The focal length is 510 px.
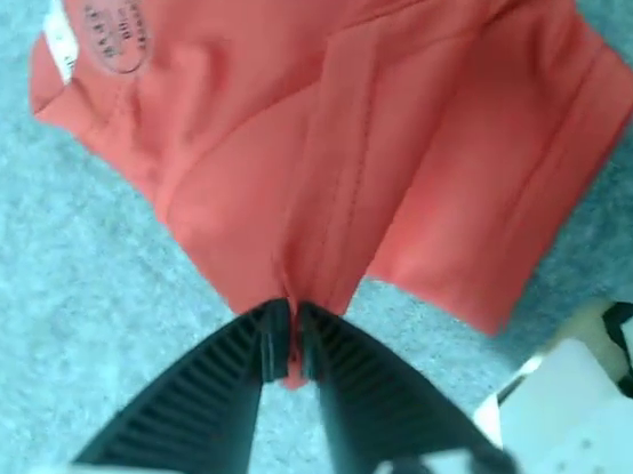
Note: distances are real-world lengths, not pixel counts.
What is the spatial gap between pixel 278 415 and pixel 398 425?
0.168m

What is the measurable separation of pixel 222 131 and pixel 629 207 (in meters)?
0.146

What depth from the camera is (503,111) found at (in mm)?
169

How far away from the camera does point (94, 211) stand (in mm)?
241

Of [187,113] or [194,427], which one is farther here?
[187,113]

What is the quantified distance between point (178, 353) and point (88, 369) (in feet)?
0.179

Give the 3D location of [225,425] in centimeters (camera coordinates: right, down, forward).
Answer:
(-1.6, 3.3, 9.1)

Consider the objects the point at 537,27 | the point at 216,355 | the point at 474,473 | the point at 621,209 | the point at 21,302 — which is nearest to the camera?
the point at 474,473

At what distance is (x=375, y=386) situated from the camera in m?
0.098

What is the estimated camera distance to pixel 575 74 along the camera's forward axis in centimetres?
16.6

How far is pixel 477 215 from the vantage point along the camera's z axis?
17.5 centimetres

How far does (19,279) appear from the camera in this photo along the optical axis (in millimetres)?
262

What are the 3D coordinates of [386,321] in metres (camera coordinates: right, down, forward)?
(0.030, 0.036, 0.218)

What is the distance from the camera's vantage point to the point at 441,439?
8.4 centimetres

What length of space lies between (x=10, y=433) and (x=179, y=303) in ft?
0.470

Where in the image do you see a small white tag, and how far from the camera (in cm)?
(61, 42), 20.1 cm

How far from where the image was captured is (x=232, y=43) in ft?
0.566

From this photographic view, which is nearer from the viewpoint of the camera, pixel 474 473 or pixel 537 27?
pixel 474 473
